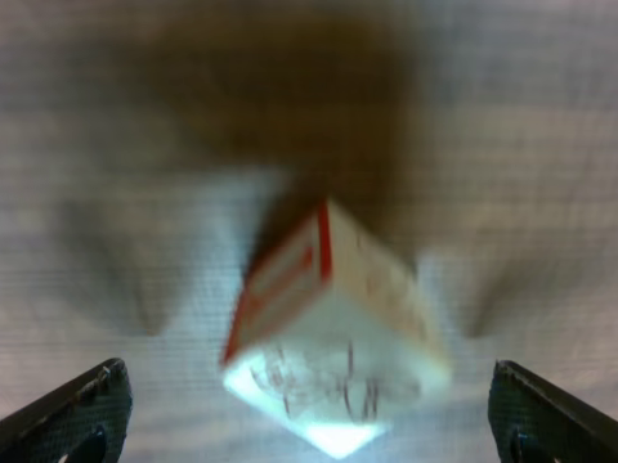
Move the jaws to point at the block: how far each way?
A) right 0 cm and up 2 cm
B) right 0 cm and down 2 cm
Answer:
A
